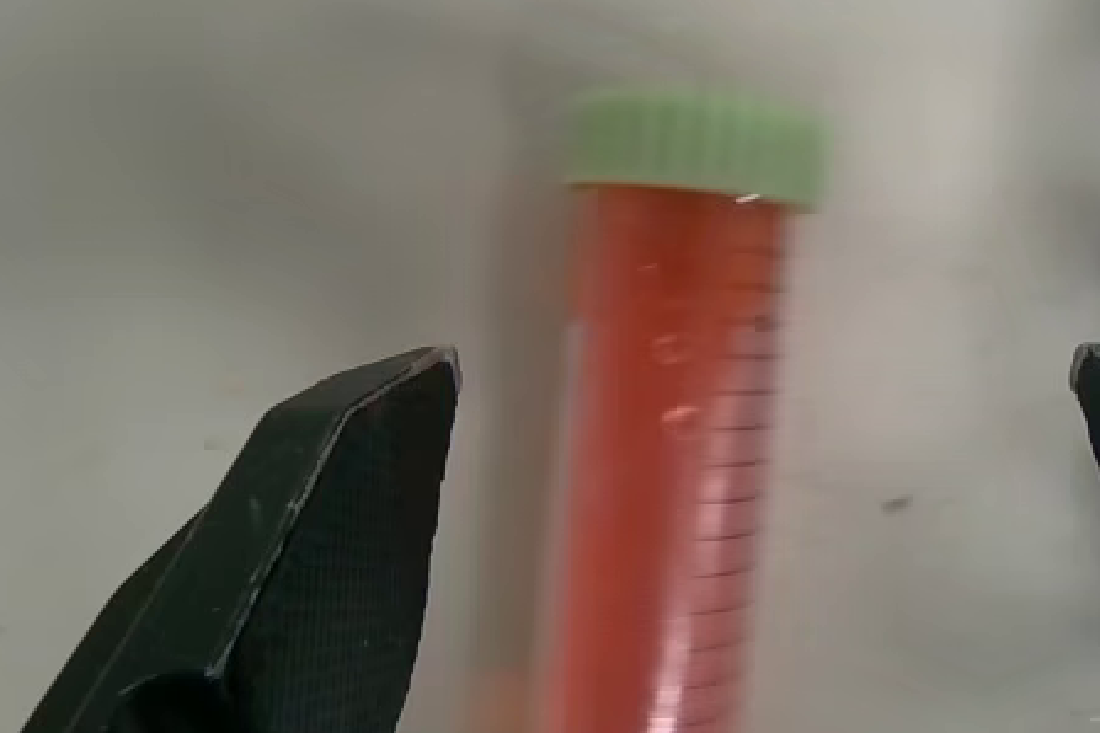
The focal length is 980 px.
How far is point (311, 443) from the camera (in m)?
0.071
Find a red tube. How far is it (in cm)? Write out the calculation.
Location: (680, 539)
Opposite edges: (556, 482), (760, 495)
Span in pixels = sqrt((760 - 556)^2 + (495 - 482)^2) = 204 px
Real span: about 2.9 cm
Depth = focal length * real span / span in pixels = 980 * 2.9 / 204 = 13.9 cm
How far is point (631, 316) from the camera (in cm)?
13.2
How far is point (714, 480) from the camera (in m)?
0.136
